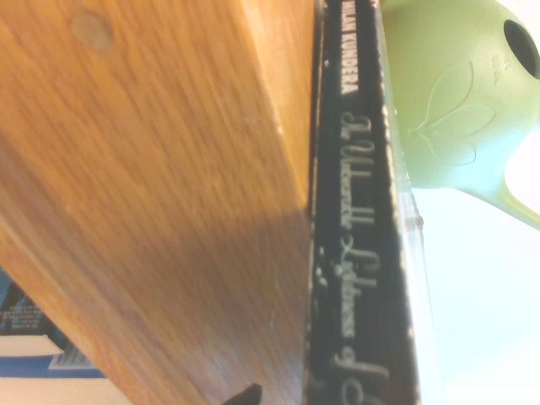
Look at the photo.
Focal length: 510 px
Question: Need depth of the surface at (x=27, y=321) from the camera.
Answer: about 28.8cm

